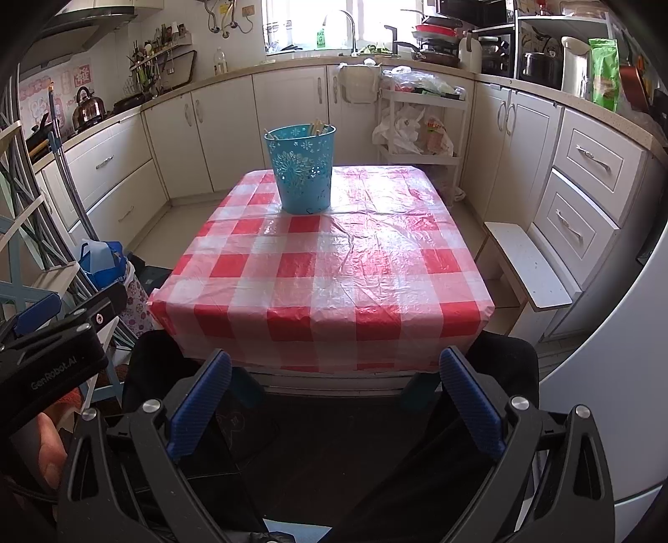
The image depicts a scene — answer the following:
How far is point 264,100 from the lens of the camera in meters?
1.026

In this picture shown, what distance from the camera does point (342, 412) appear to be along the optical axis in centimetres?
61.5

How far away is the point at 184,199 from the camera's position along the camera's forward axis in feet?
4.709

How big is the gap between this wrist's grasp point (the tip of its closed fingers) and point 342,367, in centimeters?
24.7

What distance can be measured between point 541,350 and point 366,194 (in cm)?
81.1

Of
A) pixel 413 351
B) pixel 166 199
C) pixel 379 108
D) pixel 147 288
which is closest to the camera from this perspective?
pixel 413 351

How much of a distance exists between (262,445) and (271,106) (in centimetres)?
140.2

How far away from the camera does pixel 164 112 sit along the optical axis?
0.992 m

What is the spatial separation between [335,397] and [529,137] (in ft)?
3.545

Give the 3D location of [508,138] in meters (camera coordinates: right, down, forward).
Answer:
(0.697, -0.567, 0.744)

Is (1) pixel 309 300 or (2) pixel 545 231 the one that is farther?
(2) pixel 545 231

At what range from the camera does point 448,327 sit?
0.994 ft

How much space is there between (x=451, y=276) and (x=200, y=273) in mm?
386

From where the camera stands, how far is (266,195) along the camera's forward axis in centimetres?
55.6

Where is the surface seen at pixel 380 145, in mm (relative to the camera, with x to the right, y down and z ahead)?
(206, -617, 1058)

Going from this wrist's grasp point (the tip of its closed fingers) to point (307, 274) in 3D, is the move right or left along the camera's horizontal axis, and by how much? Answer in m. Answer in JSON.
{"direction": "left", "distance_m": 0.041}

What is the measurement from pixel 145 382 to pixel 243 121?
4.270 feet

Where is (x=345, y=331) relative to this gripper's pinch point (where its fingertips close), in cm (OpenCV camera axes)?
(1.1, 2.7, 18.2)

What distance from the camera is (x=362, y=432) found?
0.571 metres

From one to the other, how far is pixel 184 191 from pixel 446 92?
1.578m

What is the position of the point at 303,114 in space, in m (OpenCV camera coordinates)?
(-0.161, -0.827, 1.092)

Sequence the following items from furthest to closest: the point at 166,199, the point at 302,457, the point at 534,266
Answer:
the point at 166,199
the point at 534,266
the point at 302,457

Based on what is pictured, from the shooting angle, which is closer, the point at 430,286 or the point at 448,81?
the point at 430,286

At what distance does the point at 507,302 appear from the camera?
33.41 inches

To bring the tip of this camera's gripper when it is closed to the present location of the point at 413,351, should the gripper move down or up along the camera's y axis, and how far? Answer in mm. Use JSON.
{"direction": "down", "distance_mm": 61}

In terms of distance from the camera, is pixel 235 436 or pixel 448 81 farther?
pixel 448 81

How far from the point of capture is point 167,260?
1.092 m
